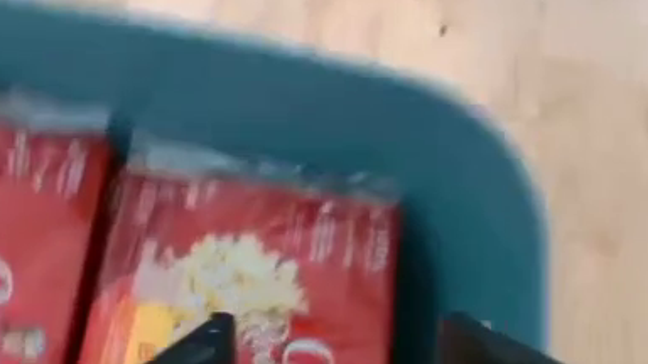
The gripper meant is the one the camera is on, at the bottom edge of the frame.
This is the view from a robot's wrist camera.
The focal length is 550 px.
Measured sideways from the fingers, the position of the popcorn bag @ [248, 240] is 0.026 meters to the left.
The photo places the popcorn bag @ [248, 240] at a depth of 0.194 meters.
